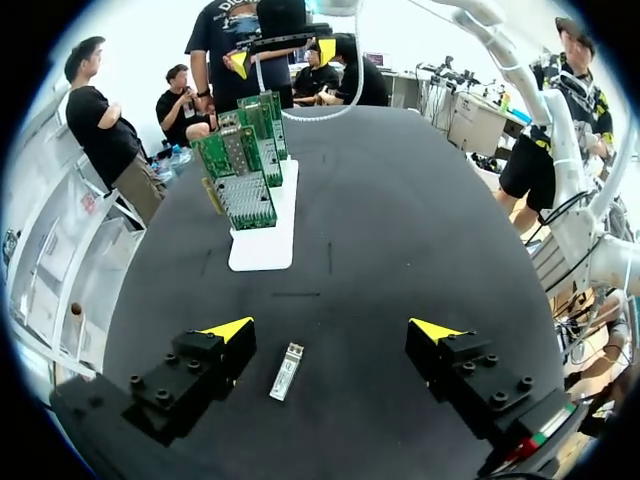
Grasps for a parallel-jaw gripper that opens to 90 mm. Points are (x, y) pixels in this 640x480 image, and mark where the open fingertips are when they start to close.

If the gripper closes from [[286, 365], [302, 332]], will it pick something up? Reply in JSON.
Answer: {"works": false, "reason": "finger_hits_object"}

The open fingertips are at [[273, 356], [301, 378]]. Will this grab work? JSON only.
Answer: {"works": false, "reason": "slips"}

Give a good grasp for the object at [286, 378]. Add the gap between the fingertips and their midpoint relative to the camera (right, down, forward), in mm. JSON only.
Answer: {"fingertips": [[268, 406], [307, 337]], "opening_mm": 80, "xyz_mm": [-39, 118, 165]}

